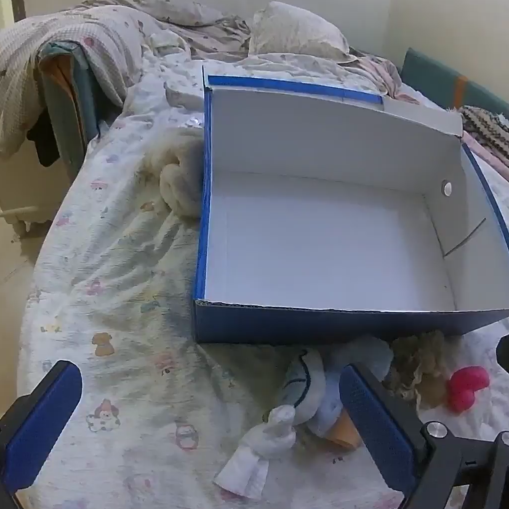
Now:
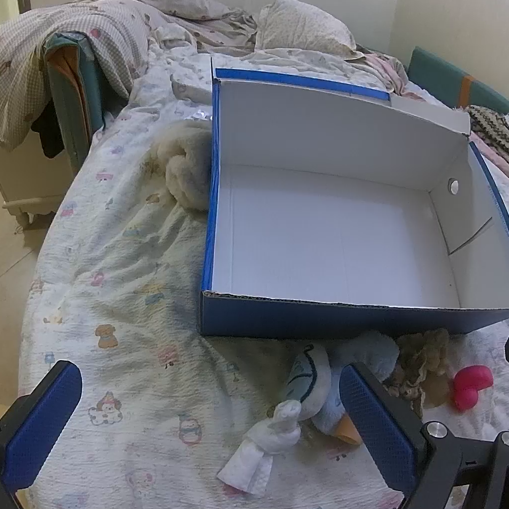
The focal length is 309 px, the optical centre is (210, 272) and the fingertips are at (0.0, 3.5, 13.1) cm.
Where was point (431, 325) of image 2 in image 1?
[426, 327]
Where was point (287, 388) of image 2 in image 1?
[282, 393]
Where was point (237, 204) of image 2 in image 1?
[230, 212]
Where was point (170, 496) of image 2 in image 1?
[168, 501]
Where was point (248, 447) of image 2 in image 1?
[244, 452]
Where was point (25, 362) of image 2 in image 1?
[23, 371]
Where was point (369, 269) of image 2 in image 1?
[363, 274]
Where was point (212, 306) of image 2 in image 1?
[205, 314]
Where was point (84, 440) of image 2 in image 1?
[83, 446]
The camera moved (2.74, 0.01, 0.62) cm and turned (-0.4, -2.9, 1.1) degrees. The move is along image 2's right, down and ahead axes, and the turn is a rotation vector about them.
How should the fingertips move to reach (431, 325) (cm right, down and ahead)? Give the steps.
In image 1: (426, 327)
Lens distortion: too large to triangulate
Depth ≈ 22.3 cm
Right of the camera ≈ 19.9 cm
Down from the camera ≈ 4.8 cm
From the fingertips = (right, down, depth) - fingertips = (19.9, 4.8, 22.3) - (0.0, 3.5, 13.1) = (19.9, 1.3, 9.2) cm
Is that point where the fingertips would close? no
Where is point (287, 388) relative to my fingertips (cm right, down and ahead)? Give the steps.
In image 1: (282, 393)
Lens distortion: too large to triangulate
Depth ≈ 21.8 cm
Right of the camera ≈ 5.9 cm
Down from the camera ≈ 8.9 cm
From the fingertips = (right, down, depth) - fingertips = (5.9, 8.9, 21.8) - (0.0, 3.5, 13.1) = (5.9, 5.4, 8.7) cm
Is that point where the fingertips would close? no
